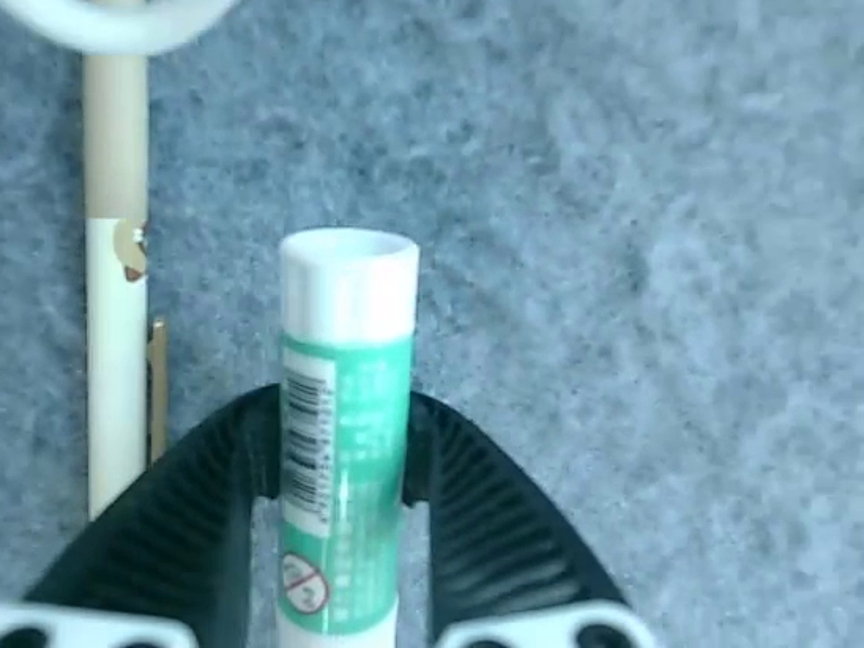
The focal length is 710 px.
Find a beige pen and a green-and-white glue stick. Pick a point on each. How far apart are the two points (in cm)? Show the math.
Beige pen: pixel (115, 287), depth ≈ 13.2 cm
Green-and-white glue stick: pixel (347, 349), depth ≈ 10.7 cm
Gap across the image ≈ 4.5 cm
Depth gap = 13.2 - 10.7 = 2.5 cm
Distance = sqrt(gap across the image^2 + depth gap^2) = sqrt(4.5^2 + 2.5^2) = 5.1 cm
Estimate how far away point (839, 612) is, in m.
0.167
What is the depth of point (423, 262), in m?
0.146
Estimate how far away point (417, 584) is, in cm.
15.4
